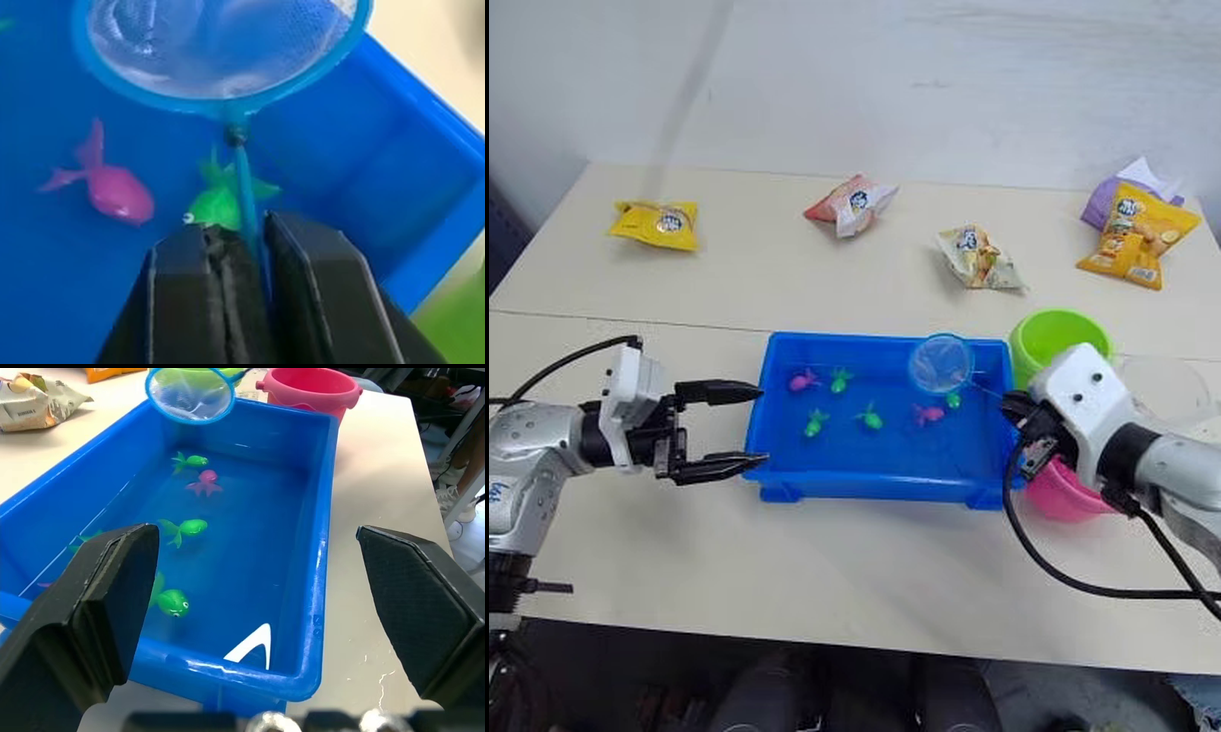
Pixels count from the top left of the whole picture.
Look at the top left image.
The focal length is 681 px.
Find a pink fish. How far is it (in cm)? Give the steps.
Pixel: (101, 189)
Endpoints: (78, 162), (148, 219)
Span in pixels = sqrt((148 - 78)**2 + (219 - 162)**2) = 90 px
True span ~ 3.4 cm
Distance from the camera = focal length * true span / span in pixels = 681 * 3.4 / 90 = 25.7 cm
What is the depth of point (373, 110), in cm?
23.4
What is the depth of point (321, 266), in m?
0.072
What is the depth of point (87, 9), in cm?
17.8
